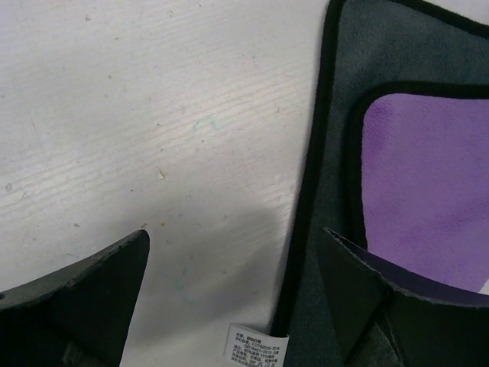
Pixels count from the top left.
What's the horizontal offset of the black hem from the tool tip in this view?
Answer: right by 3.9 centimeters
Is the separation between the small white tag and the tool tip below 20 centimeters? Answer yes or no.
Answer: yes
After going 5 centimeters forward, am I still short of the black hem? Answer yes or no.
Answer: no
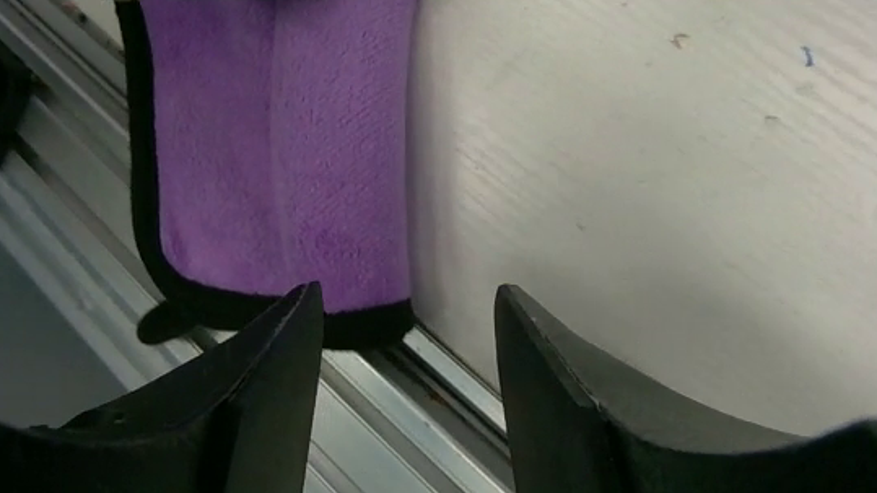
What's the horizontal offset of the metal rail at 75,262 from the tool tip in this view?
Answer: left by 14.8 centimeters
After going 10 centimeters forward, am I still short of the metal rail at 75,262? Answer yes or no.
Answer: no
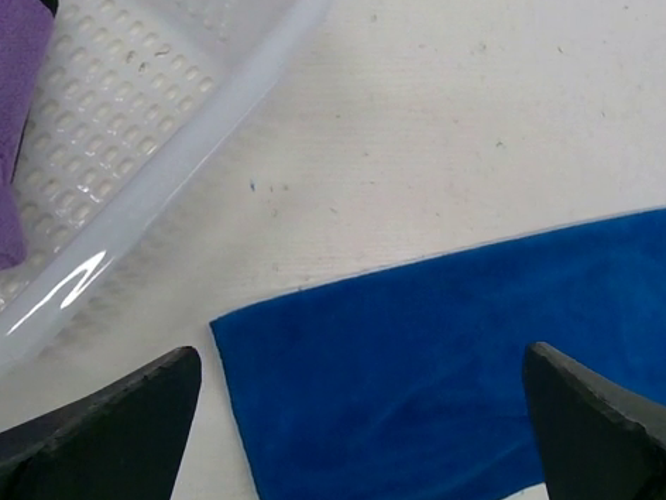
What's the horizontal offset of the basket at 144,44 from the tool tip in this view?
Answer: left by 12.7 centimeters
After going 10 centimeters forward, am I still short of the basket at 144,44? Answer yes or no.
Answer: yes
